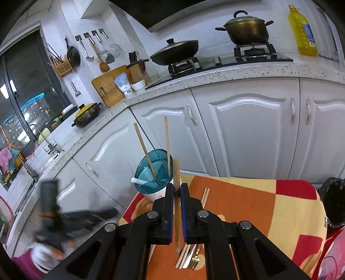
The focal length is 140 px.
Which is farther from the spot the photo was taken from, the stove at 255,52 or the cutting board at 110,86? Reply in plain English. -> Of the two, the stove at 255,52 and the cutting board at 110,86, the farther is the cutting board.
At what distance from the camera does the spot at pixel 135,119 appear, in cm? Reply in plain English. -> The spot at pixel 135,119 sits 87.6 cm from the camera.
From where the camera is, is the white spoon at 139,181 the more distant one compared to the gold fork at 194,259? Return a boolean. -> true
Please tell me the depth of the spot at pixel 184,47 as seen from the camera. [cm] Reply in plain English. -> The z-distance from the camera to the spot at pixel 184,47 is 62.9 cm.
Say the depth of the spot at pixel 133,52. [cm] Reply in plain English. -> From the lens, the spot at pixel 133,52 is about 92.2 cm away.
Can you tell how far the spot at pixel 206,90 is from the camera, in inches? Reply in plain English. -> The depth of the spot at pixel 206,90 is 20.3 in.
